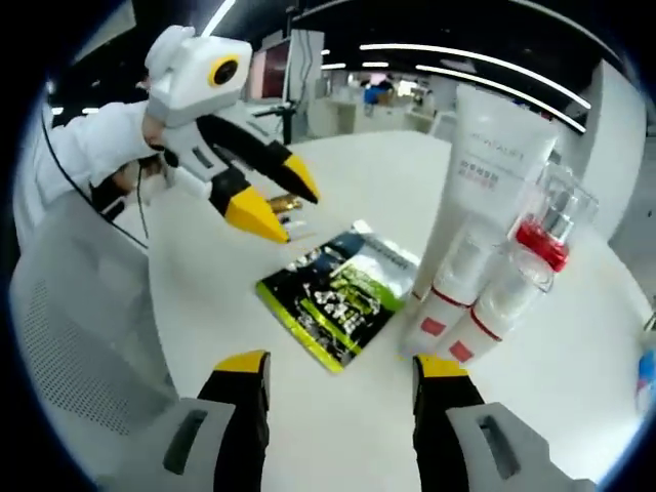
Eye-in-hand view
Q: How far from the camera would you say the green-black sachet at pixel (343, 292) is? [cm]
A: 20.7 centimetres
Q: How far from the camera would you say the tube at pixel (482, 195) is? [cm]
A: 9.7 centimetres
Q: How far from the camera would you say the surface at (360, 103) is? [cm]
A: 233.1 centimetres
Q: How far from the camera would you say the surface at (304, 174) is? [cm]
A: 18.0 centimetres
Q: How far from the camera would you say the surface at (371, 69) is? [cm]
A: 312.2 centimetres
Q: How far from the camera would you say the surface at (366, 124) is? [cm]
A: 240.6 centimetres
